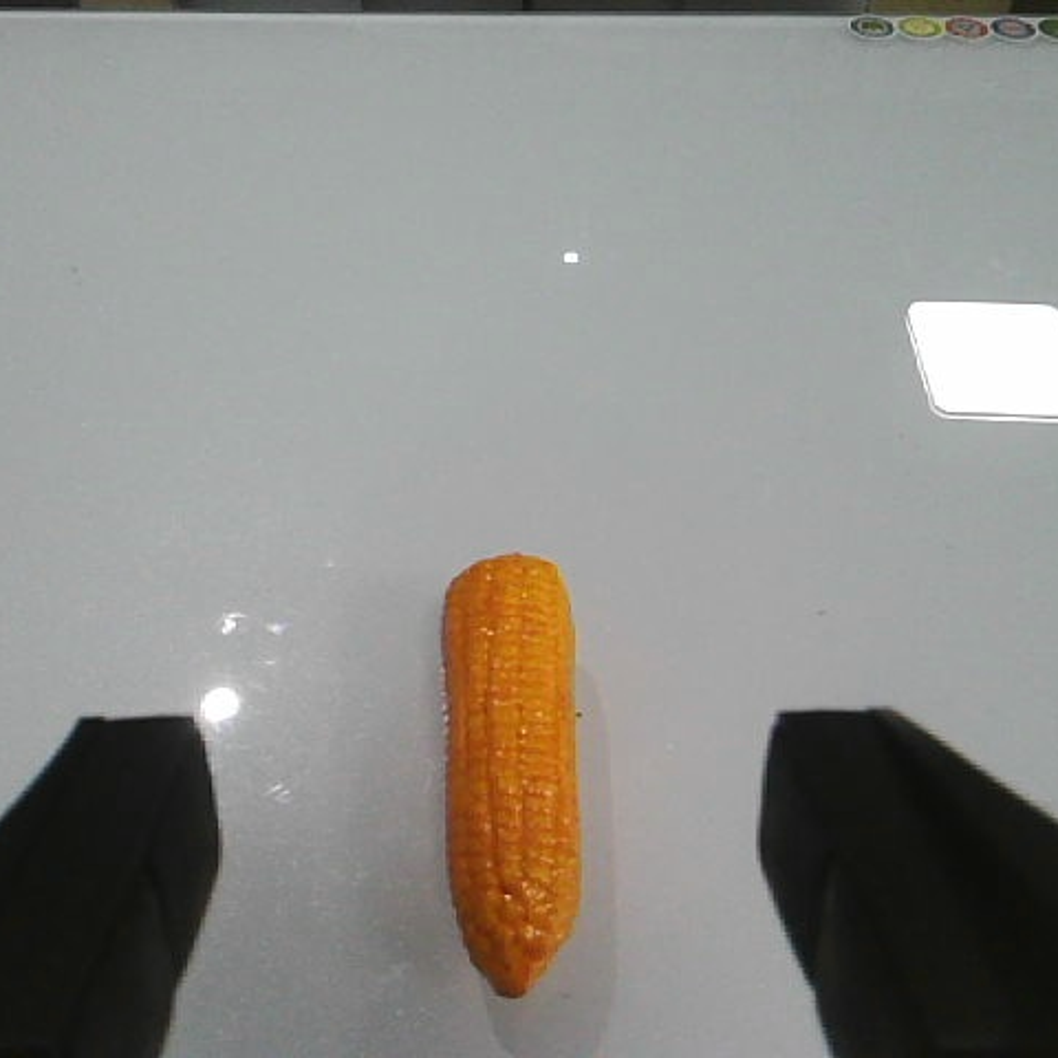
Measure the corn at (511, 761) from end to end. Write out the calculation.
Physical size ≈ 13.3 cm
Endpoints: (507, 556), (516, 994)
Size in pixels = √((516 − 507)² + (994 − 556)²) = 438 px
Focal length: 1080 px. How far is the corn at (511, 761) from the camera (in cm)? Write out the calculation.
Depth = focal length × physical size ÷ size in pixels = 1080 × 13.3 ÷ 438 = 32.8 cm
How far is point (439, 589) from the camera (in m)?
0.41
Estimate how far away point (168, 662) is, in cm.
38.8
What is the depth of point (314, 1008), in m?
0.31
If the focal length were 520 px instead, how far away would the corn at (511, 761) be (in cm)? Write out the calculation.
Depth = focal length × physical size ÷ size in pixels = 520 × 13.3 ÷ 438 = 15.8 cm
